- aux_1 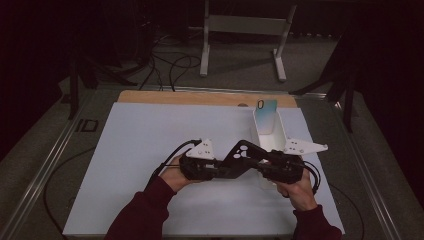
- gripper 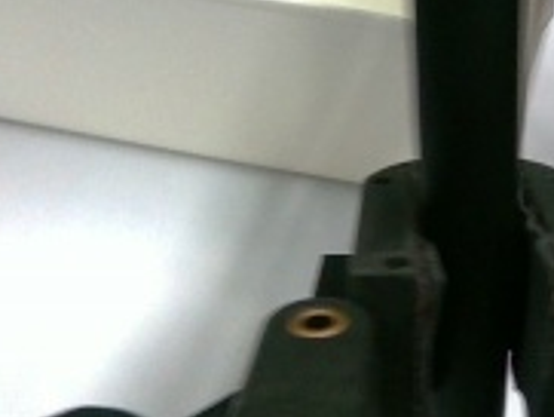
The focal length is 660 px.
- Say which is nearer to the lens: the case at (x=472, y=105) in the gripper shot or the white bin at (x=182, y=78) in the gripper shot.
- the case
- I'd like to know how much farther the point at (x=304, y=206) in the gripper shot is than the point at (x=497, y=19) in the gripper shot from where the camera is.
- 0.215 metres
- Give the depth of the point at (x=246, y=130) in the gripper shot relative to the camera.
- 0.279 metres
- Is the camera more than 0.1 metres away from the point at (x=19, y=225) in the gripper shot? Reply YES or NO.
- YES
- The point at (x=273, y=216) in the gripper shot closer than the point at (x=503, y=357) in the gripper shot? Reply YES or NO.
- NO
